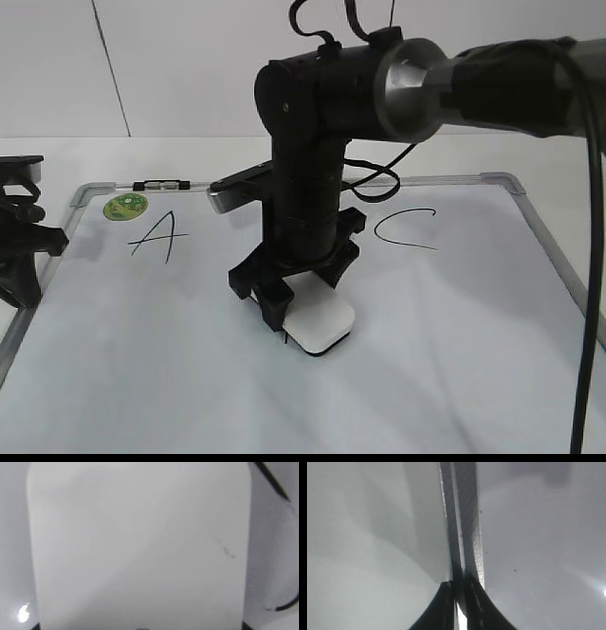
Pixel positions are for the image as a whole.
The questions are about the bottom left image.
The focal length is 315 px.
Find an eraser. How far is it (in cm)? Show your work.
Location: (139, 582)
Opposite edges: (35, 581), (245, 581)
Size in pixels = 245 − 35 = 210 px
True size ≈ 6.2 cm
Distance from the camera = focal length × true size / size in pixels = 315 × 6.2 / 210 = 9.3 cm
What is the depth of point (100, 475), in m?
0.085
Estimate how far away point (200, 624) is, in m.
0.095
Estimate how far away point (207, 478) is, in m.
0.085
